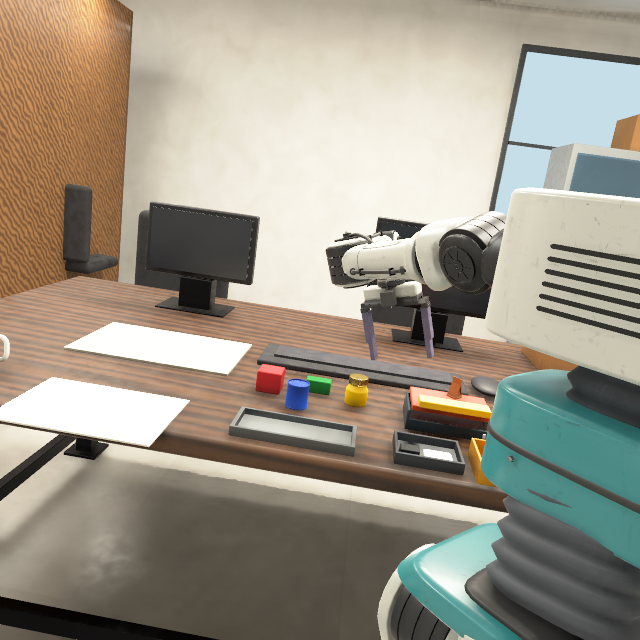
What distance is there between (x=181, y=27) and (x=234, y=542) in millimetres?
4849

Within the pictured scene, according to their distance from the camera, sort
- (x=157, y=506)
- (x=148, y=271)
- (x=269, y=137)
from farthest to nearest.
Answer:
1. (x=269, y=137)
2. (x=148, y=271)
3. (x=157, y=506)

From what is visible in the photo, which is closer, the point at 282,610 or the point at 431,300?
the point at 282,610

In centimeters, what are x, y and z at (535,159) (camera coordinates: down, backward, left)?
(-144.1, -513.9, -193.4)

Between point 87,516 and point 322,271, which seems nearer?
point 87,516

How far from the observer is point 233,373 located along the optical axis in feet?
5.029

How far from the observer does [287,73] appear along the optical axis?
17.288ft

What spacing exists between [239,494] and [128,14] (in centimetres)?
374.6

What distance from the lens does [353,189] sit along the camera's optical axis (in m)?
5.438

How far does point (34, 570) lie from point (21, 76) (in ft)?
8.746

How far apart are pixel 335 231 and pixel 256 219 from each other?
353.1 cm

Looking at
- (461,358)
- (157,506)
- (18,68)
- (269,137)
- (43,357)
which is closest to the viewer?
(43,357)

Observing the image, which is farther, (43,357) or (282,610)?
(282,610)

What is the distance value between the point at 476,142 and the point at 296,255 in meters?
1.974

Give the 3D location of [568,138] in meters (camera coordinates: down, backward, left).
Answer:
(-1.608, -5.074, -2.202)

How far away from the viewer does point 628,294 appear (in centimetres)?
51.7

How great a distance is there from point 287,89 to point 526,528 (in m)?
5.273

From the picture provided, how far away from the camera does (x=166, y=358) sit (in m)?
1.552

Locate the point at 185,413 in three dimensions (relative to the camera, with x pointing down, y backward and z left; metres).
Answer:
(0.203, -1.246, 0.293)

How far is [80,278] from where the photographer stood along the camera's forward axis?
2.402 meters

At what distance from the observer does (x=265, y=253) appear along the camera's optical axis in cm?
565.7

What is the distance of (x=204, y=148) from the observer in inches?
216.25

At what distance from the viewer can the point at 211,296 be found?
214.4cm
